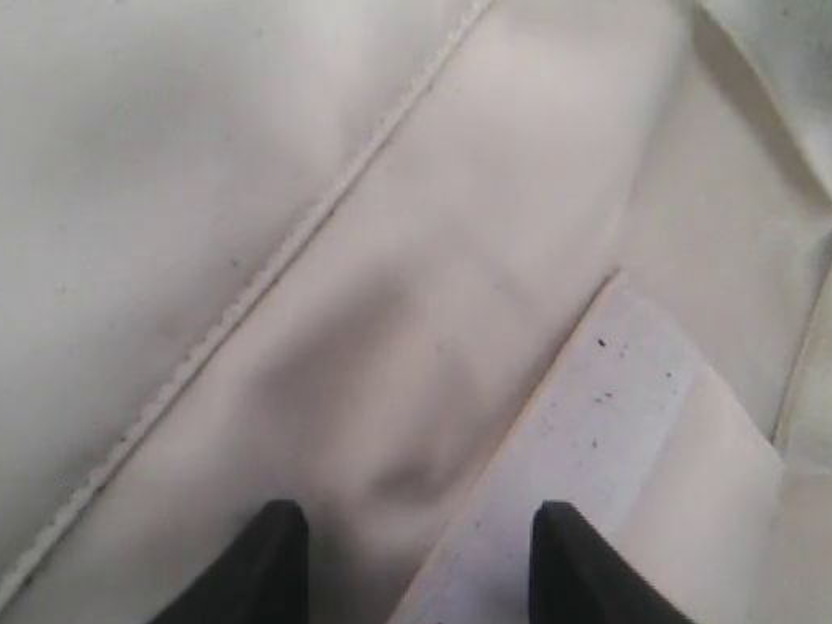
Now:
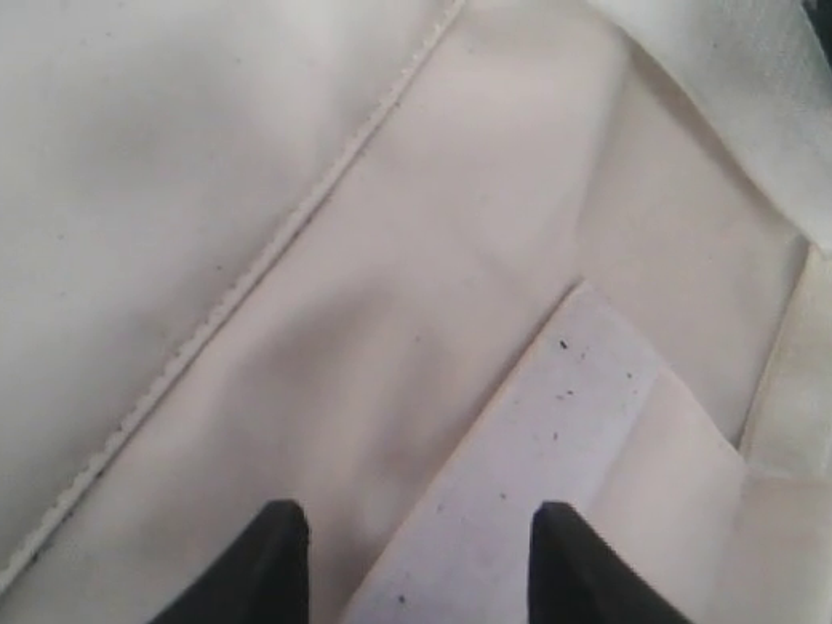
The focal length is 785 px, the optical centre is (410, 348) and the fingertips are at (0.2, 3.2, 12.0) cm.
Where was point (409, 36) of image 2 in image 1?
[446, 12]
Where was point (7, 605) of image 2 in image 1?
out of view
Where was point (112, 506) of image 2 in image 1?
[116, 522]
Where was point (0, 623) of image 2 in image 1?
out of view
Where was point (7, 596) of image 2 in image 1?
out of view
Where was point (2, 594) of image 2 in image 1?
out of view
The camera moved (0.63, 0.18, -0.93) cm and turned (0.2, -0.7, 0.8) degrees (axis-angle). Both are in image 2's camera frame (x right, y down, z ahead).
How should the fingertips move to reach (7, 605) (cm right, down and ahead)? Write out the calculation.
Match in image 1: out of view, so can't triangulate
Depth by eye ≈ 11.1 cm
Right of the camera = (x - centre x) × depth / focal length = (7 - 410) × 11.1 / 785 = -5.7 cm
Down from the camera = (y - centre y) × depth / focal length = (605 - 348) × 11.1 / 785 = 3.6 cm
Offset = (right, down, depth) - fingertips = (-5.7, 3.6, 11.1) - (0.2, 3.2, 12.0) = (-5.9, 0.4, -0.9) cm
Between the fingers? no
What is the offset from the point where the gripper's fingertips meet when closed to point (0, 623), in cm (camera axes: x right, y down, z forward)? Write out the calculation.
Match in image 1: out of view, so can't triangulate
Depth by eye ≈ 11.1 cm
Right of the camera = (x - centre x) × depth / focal length = (0 - 410) × 11.1 / 785 = -5.8 cm
Down from the camera = (y - centre y) × depth / focal length = (623 - 348) × 11.1 / 785 = 3.9 cm
Offset = (right, down, depth) - fingertips = (-5.8, 3.9, 11.1) - (0.2, 3.2, 12.0) = (-6.0, 0.7, -0.9) cm
Between the fingers? no
